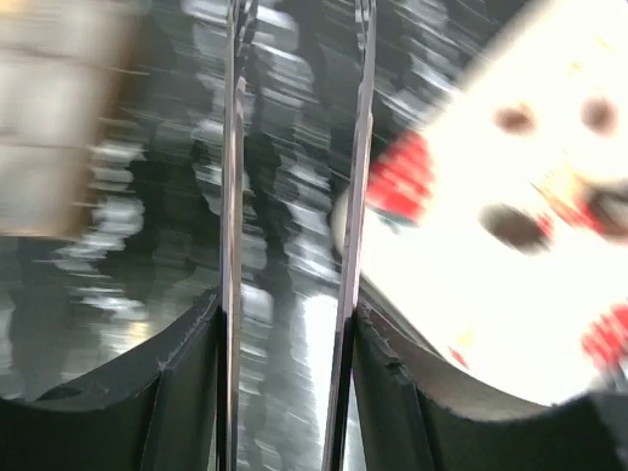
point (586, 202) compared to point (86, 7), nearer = point (86, 7)
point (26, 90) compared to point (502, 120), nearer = point (26, 90)
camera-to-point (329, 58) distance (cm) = 40
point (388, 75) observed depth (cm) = 41
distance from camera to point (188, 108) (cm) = 37
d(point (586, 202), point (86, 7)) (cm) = 44
